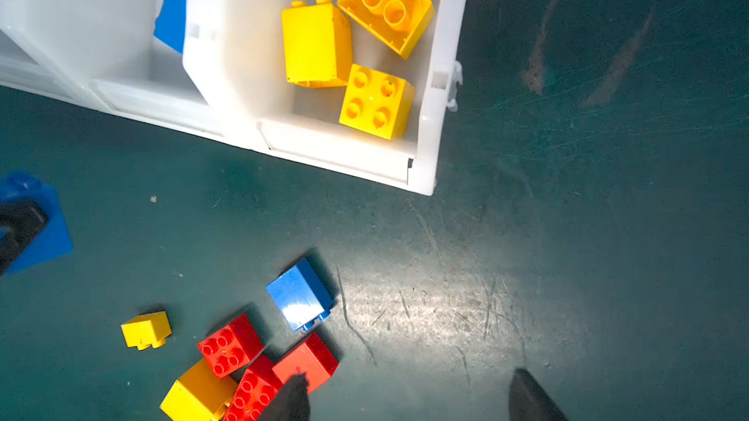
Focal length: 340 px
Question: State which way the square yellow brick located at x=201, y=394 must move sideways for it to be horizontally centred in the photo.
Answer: Right

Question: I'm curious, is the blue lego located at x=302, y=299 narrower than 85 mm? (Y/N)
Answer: Y

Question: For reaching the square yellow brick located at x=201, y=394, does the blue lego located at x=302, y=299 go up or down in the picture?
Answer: Down

